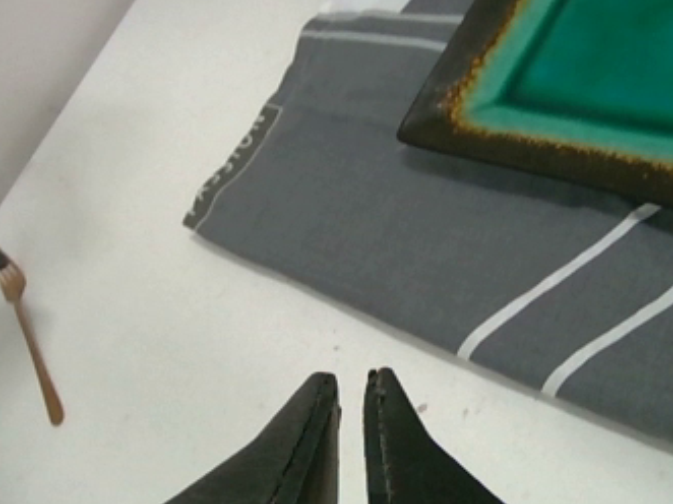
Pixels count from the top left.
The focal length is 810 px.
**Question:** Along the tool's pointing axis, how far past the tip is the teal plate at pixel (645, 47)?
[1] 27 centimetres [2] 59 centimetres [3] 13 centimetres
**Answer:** [1] 27 centimetres

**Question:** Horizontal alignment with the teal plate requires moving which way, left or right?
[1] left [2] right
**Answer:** [2] right

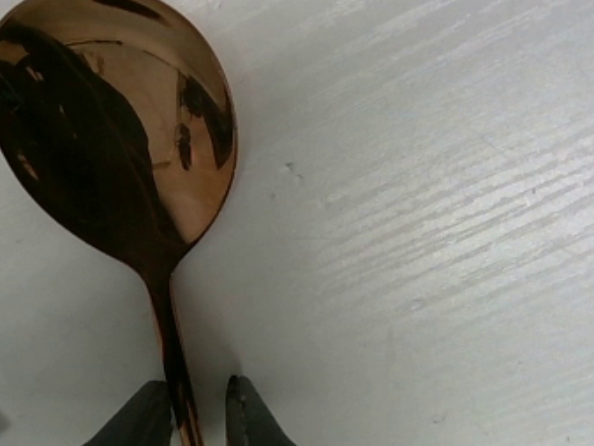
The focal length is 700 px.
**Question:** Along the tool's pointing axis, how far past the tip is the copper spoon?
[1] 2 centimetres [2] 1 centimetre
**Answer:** [1] 2 centimetres

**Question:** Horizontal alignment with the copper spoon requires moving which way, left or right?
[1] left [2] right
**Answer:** [1] left

